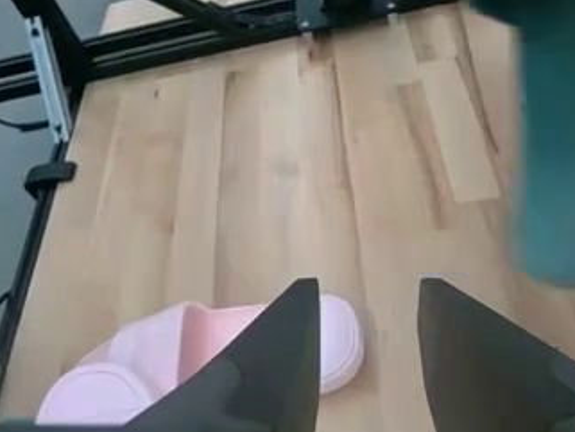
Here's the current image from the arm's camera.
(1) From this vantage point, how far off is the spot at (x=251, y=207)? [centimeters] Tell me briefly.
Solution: That's 58.6 centimeters.
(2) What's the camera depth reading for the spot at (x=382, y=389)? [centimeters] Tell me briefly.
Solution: I'd say 44.2 centimeters.
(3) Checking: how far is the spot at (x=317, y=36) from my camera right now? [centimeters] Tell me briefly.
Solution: 72.6 centimeters, roughly.
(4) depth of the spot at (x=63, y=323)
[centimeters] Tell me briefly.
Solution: About 55.9 centimeters.
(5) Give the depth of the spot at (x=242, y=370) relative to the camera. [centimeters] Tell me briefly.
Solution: Estimated at 7.0 centimeters.
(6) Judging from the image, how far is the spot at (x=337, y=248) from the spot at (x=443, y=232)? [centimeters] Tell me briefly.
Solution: Around 9.5 centimeters.
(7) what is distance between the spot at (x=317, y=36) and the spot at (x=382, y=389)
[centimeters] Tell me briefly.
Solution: Best guess: 45.8 centimeters.
